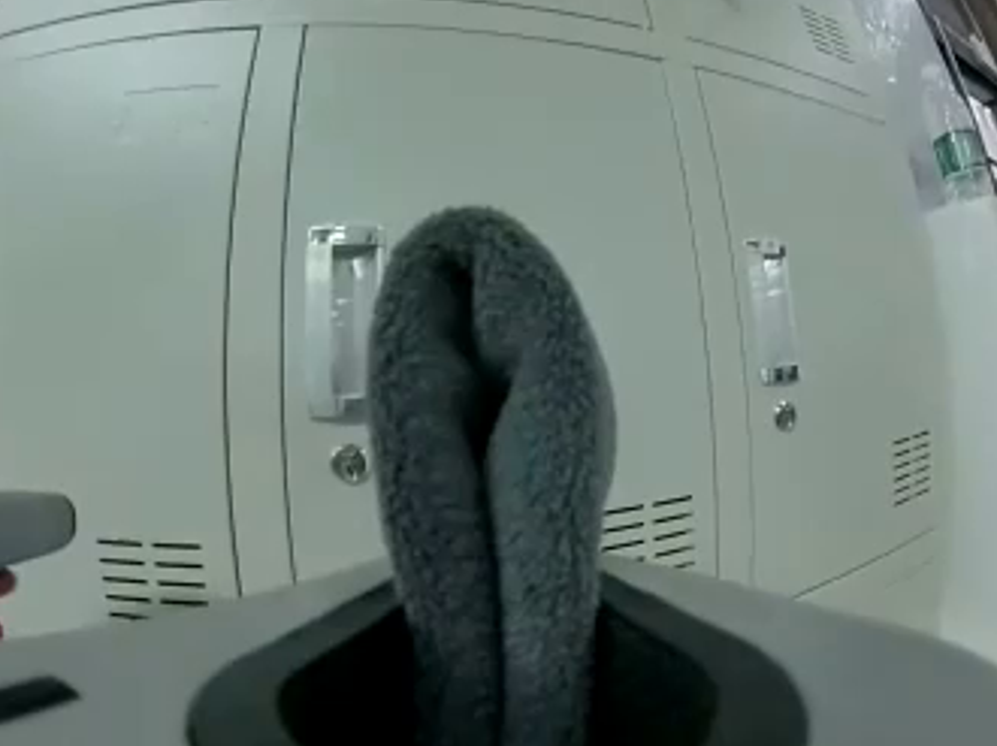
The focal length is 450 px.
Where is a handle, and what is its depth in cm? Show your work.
Position in the image: (348, 255)
Opposite edges: (344, 228), (344, 421)
Span in the image = 421 - 228 = 193 px
Real span ~ 10.7 cm
Depth = focal length * real span / span in the image = 450 * 10.7 / 193 = 24.9 cm
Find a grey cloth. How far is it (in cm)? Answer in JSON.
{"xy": [487, 373], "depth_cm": 8.0}
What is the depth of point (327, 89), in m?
0.26
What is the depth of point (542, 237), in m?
0.27
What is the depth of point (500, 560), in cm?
6.8
